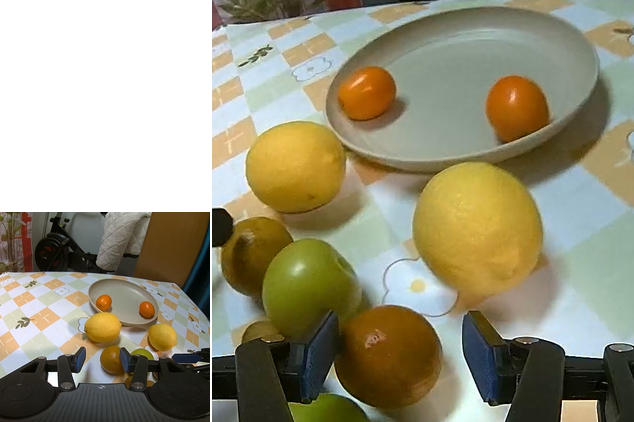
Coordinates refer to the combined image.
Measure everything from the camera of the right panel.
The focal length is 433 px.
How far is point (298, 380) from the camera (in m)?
0.093
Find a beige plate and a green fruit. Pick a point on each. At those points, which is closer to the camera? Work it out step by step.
Beige plate: pixel (467, 46), depth: about 33.6 cm
Green fruit: pixel (307, 287), depth: about 18.7 cm
Compare the depths: 18.7 < 33.6
Closer to the camera: green fruit
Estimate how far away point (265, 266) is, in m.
0.217
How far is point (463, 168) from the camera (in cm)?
18.4
